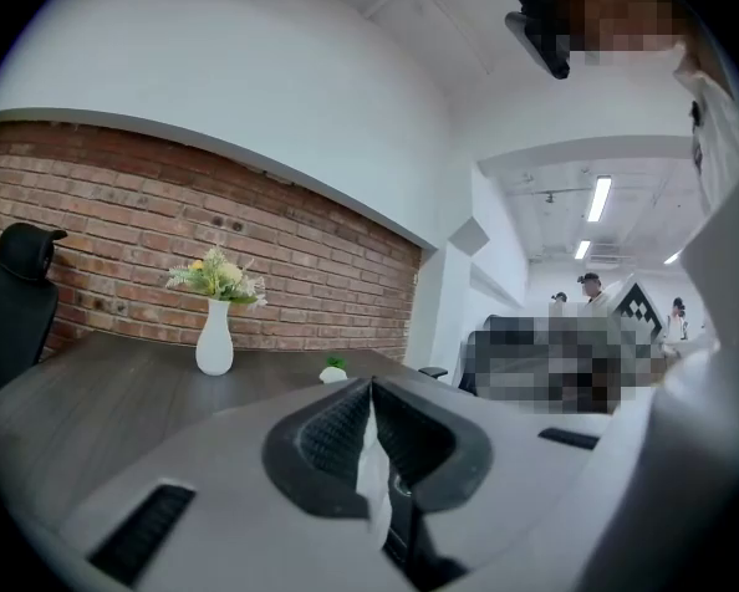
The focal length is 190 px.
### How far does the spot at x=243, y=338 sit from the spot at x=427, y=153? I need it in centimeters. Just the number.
144.4

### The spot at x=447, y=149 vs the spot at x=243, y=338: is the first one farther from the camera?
Yes

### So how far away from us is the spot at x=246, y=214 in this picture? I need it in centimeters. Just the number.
57.2

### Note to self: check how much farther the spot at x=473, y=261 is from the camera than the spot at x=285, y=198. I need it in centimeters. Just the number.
85.8

